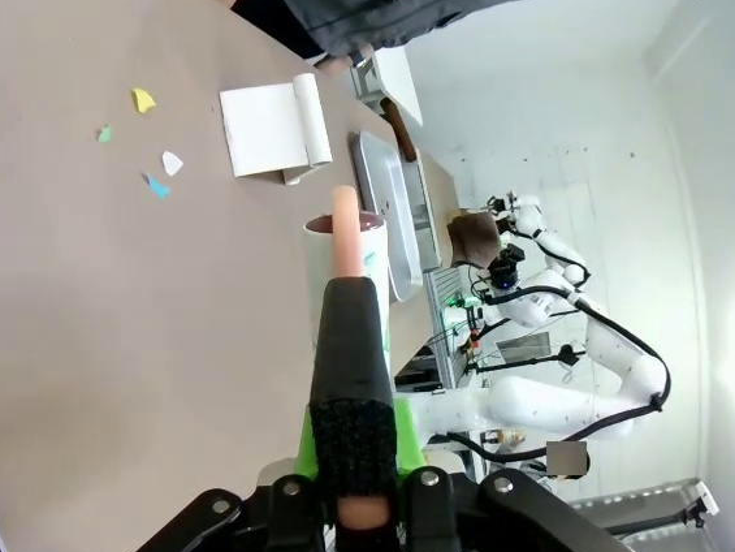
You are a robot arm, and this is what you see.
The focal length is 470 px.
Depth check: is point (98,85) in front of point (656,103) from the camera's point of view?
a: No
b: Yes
b
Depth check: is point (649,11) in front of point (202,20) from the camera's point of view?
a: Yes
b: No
b
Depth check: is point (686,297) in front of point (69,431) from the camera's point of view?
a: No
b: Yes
a
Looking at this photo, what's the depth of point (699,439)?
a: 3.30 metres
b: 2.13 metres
a
